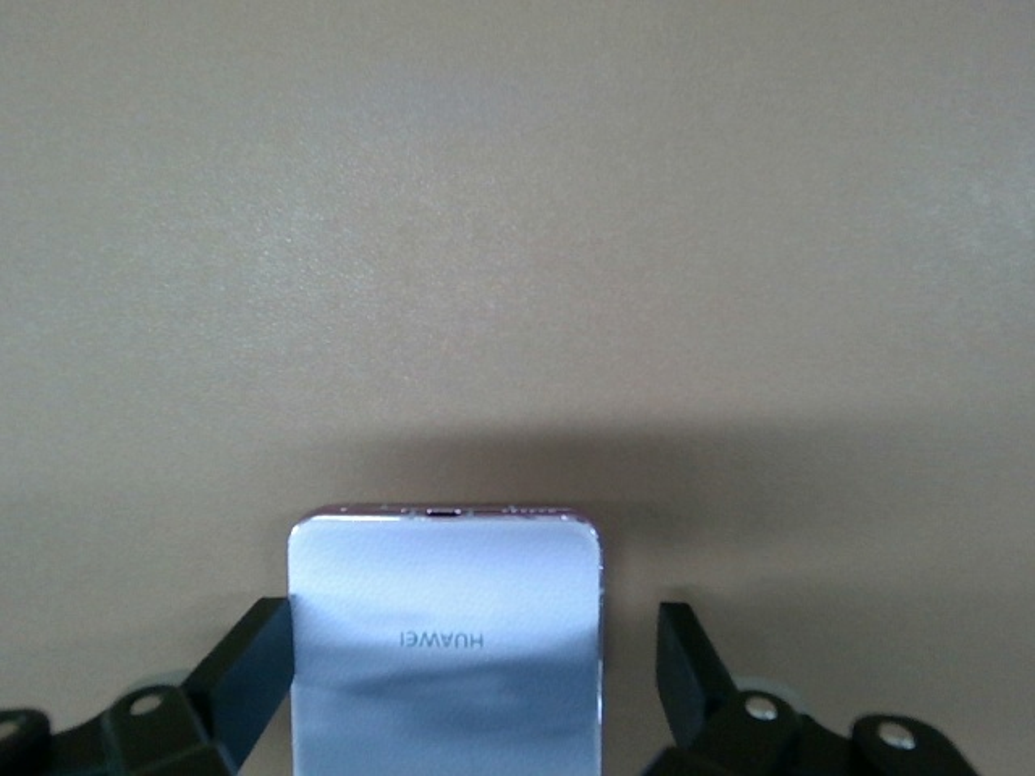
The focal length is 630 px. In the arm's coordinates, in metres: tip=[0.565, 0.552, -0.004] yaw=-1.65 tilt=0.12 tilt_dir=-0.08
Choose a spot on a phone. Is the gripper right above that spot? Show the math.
Phone: at (447, 621)
Where the gripper would land: (480, 618)
Error right in the picture ≈ -0.006 m
Error up in the picture ≈ 0.006 m
Picture right, in the arm's axes = (cos(yaw), sin(yaw)) = (cos(-1.65), sin(-1.65)) = (-0.079, -0.997)
Picture up, in the arm's axes = (-sin(yaw), cos(yaw)) = (0.997, -0.079)
Move = error right × picture right + error up × picture up = -0.006 × (-0.079, -0.997) + 0.006 × (0.997, -0.079) = (0.006, 0.006) m
New position = tip + move = (0.565, 0.552) + (0.006, 0.006) = (0.571, 0.558) m
Distance to move = √(0.006² + 0.006²) = 0.008 m
Lined up (within 0.02 m)? 0.008 < 0.02, so yes
